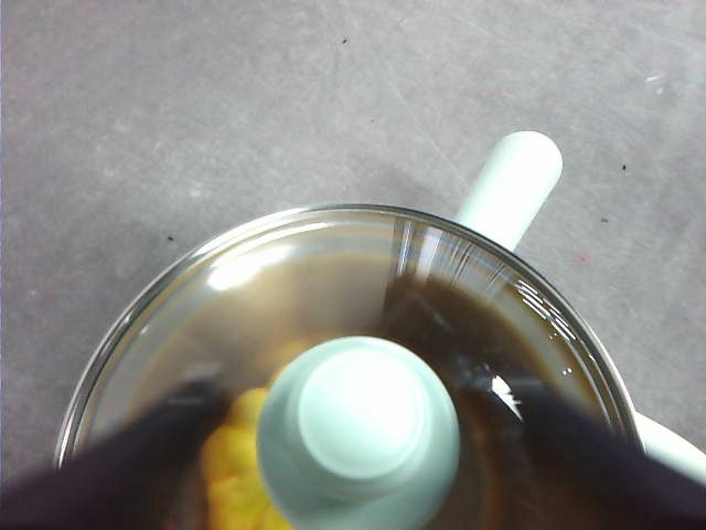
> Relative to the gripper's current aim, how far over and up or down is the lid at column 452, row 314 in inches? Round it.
Right 1 in, up 0 in.
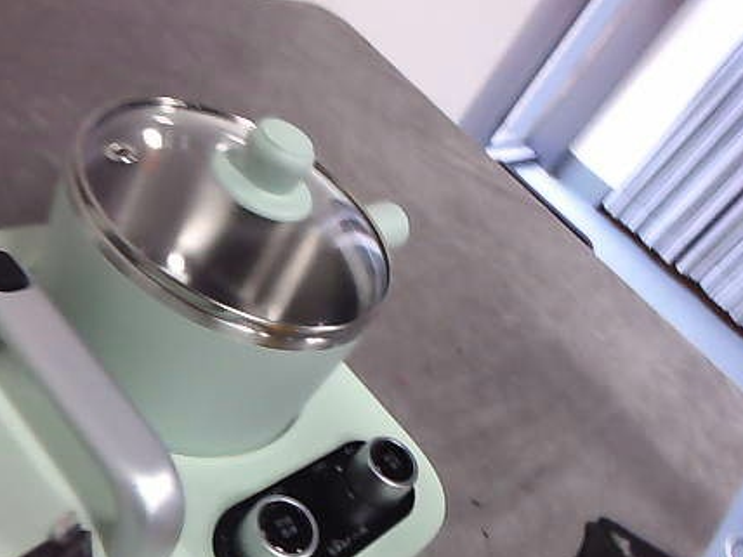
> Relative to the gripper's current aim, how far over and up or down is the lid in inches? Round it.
Left 2 in, up 1 in.
